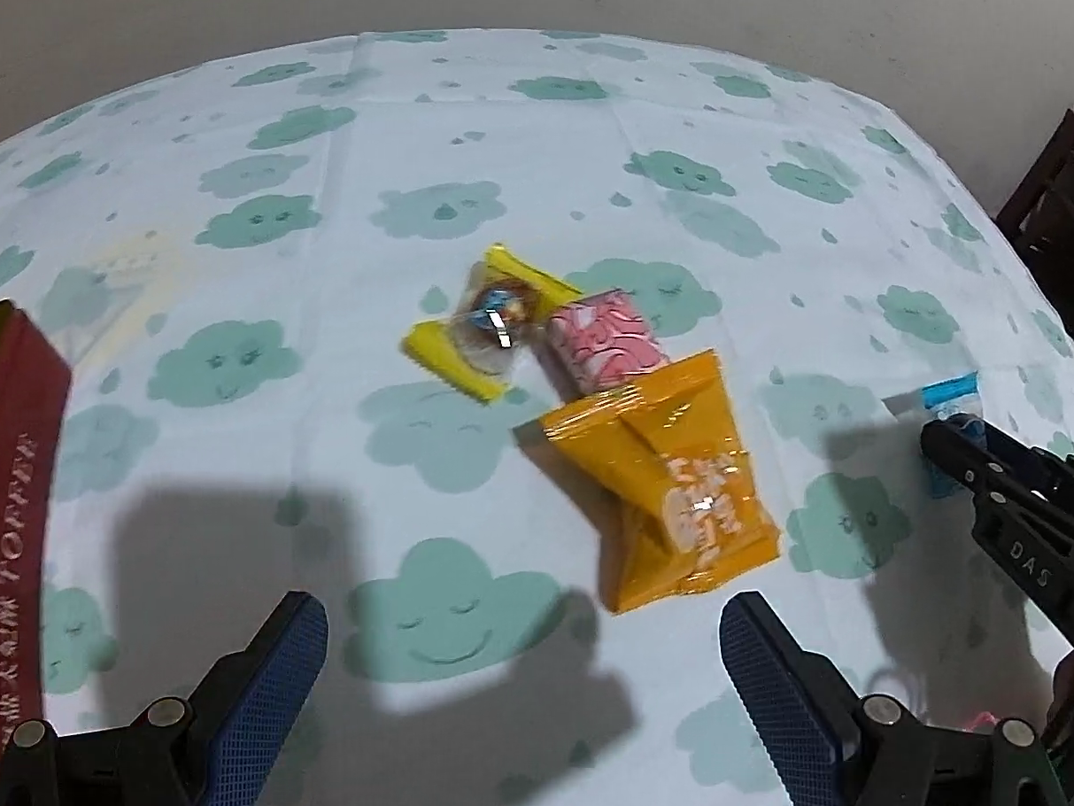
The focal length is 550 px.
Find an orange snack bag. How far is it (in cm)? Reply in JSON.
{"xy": [657, 440], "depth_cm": 16.7}
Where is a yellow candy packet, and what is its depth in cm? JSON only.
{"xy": [430, 344], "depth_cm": 19.6}
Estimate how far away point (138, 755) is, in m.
0.05
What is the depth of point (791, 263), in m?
0.26
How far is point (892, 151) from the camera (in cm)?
37.2
